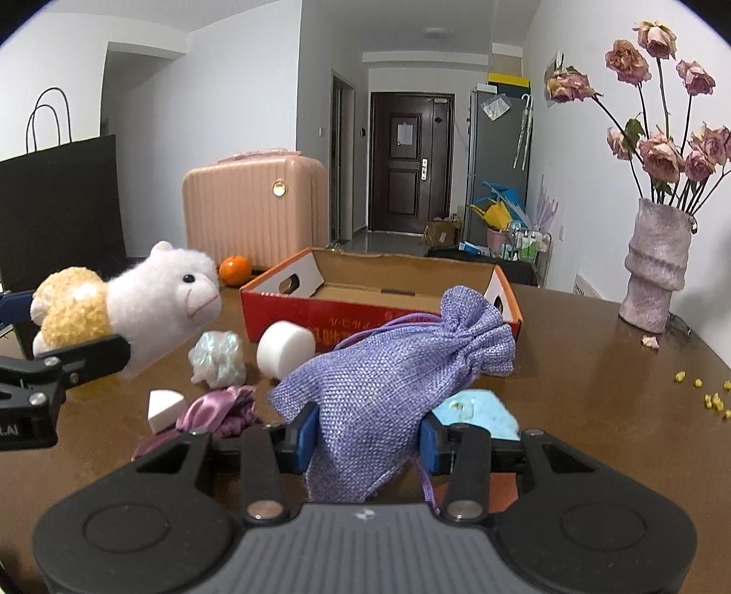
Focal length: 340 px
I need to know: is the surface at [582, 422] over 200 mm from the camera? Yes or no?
yes
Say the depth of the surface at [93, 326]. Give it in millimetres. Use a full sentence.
The surface at [93, 326] appears at a camera distance of 123 mm.
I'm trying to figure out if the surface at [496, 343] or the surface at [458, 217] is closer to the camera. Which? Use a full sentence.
Comparing the surface at [496, 343] with the surface at [458, 217], the nearer to the camera is the surface at [496, 343].
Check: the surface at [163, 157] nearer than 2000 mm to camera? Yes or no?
no
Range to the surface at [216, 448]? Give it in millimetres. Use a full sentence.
The z-distance from the camera to the surface at [216, 448] is 87 mm.
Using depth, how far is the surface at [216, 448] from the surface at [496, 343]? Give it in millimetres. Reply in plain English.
Straight-line distance, the surface at [216, 448] to the surface at [496, 343]: 121 mm.
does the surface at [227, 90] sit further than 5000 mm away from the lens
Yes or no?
no
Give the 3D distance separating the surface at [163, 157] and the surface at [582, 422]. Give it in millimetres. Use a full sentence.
The actual distance between the surface at [163, 157] and the surface at [582, 422] is close to 3959 mm.
